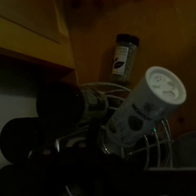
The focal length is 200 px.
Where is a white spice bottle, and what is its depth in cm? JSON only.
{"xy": [138, 114], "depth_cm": 17.9}
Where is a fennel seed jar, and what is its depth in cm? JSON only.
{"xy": [125, 58], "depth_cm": 36.6}
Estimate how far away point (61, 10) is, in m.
0.430
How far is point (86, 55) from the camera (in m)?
0.431
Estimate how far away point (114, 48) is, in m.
0.415
